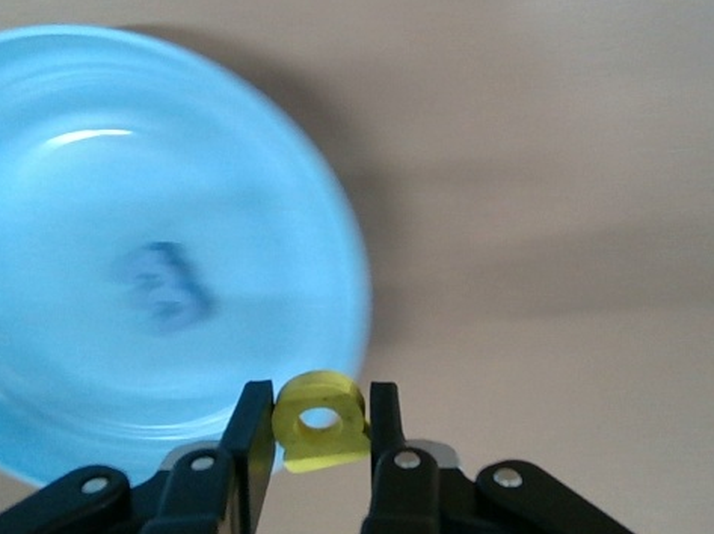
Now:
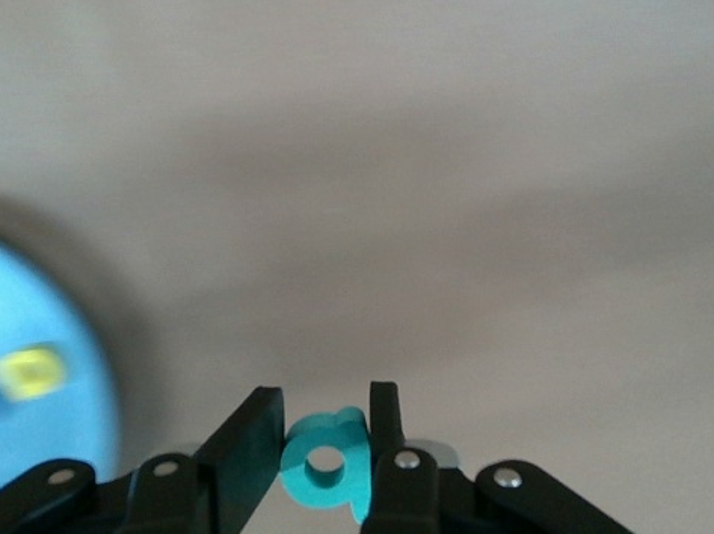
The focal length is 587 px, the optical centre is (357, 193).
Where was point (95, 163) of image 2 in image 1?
[416, 35]
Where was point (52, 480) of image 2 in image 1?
on the gripper
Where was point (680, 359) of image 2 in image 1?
out of view
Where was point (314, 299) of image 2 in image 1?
[624, 242]
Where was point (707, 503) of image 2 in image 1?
out of view
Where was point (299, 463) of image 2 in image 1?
moved
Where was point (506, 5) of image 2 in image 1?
out of view
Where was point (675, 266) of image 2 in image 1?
out of view
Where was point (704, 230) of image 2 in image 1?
out of view
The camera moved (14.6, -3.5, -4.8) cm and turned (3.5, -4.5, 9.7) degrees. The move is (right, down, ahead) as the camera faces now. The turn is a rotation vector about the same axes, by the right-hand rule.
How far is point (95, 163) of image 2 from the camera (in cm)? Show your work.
In image 1: (416, 35)
Lens distortion: small
Corrected for the turn = (416, 35) rotated by (-3.5, 4.5, -9.7) degrees = (437, 60)
Shift in x = 437 - 95 = 342 px
Pixels from centre = 437 - 357 = 80 px
Depth = (focal length × move right - pixels from centre × move ahead) / shift = (587 × 14.6 - 80 × (-4.8)) / 342 = (8570.2 - (-384)) / 342 = 8954.2 / 342 = 26.2 cm
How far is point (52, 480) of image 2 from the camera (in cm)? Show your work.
In image 1: it moves with the camera, so can't triangulate
Depth by eye ≈ 11.0 cm
